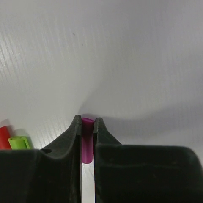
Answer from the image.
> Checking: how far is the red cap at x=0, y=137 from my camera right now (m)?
The red cap at x=0, y=137 sits about 0.145 m away.
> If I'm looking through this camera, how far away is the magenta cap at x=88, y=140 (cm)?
Estimated at 14.2 cm.
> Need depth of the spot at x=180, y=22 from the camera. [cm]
The spot at x=180, y=22 sits about 13.2 cm away.
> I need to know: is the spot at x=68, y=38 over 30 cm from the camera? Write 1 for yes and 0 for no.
0
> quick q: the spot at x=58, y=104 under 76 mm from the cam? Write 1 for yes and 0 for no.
0
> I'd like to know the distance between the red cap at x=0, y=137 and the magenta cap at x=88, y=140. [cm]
The distance is about 7.9 cm.
